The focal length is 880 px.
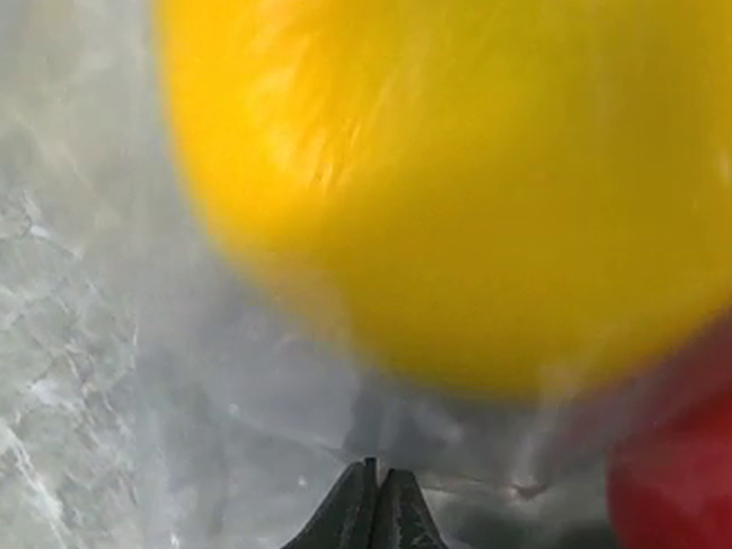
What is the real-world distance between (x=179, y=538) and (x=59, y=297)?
0.171 ft

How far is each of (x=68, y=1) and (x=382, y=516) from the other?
8.6 centimetres

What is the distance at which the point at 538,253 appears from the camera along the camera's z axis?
9.4 centimetres

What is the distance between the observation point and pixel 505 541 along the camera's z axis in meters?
0.16

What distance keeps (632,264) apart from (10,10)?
96 millimetres

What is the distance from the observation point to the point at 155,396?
0.510 ft

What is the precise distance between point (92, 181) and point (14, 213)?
15 millimetres

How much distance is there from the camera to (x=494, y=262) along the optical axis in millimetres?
95

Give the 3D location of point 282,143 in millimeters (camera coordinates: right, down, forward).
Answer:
(-9, -14, 100)

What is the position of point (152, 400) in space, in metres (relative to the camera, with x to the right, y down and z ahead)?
(-0.038, 0.023, 0.156)

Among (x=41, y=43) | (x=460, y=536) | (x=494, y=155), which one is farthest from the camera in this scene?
(x=460, y=536)

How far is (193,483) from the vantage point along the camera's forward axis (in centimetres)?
16.1

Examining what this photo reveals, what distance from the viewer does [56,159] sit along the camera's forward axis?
0.14 m

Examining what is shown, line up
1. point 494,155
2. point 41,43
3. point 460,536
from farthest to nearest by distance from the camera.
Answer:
point 460,536, point 41,43, point 494,155

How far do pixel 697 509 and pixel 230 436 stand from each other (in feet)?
0.28

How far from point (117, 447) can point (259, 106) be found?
8.5cm

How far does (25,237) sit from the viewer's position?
0.15 meters

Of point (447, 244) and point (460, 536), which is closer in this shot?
point (447, 244)

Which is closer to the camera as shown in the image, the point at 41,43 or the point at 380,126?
the point at 380,126

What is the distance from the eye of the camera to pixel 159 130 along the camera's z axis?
137mm

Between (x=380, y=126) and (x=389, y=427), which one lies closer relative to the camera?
(x=380, y=126)

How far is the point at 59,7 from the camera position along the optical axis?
13.2 centimetres

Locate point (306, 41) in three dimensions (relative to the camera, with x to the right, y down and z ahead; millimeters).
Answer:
(-6, -25, 98)
